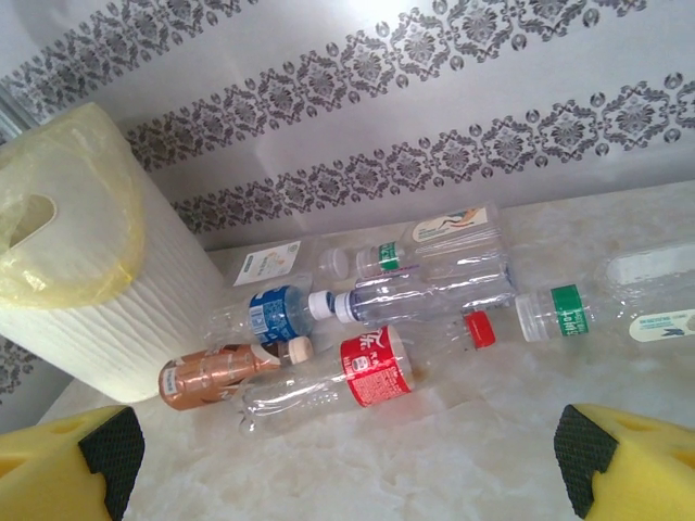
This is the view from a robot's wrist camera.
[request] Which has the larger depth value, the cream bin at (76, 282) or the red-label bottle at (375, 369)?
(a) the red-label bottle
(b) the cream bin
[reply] (b) the cream bin
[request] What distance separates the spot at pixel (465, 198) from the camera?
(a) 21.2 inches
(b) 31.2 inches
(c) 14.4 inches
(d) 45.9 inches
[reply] (a) 21.2 inches
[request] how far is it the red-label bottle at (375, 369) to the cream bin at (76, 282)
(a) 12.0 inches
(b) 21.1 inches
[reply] (a) 12.0 inches
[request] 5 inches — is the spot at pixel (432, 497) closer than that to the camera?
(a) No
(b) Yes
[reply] (a) No
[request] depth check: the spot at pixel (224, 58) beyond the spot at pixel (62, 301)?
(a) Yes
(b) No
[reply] (a) Yes
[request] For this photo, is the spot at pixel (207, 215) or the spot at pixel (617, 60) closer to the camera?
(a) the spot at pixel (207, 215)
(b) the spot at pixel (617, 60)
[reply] (b) the spot at pixel (617, 60)
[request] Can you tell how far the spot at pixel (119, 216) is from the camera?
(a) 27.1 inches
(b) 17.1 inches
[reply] (b) 17.1 inches
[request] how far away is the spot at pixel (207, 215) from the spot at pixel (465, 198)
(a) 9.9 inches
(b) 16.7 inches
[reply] (b) 16.7 inches
